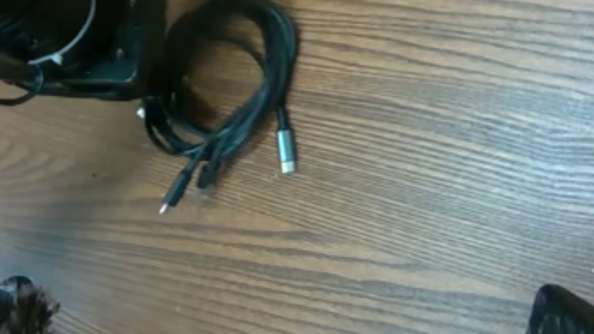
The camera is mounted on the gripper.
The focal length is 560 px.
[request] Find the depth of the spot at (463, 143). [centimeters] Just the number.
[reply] 32.5
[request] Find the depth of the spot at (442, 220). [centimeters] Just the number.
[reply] 32.9
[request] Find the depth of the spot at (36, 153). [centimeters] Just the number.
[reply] 50.7
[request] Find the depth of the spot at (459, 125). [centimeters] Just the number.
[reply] 32.6
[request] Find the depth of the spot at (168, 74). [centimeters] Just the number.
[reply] 42.9
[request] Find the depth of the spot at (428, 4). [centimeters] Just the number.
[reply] 33.7
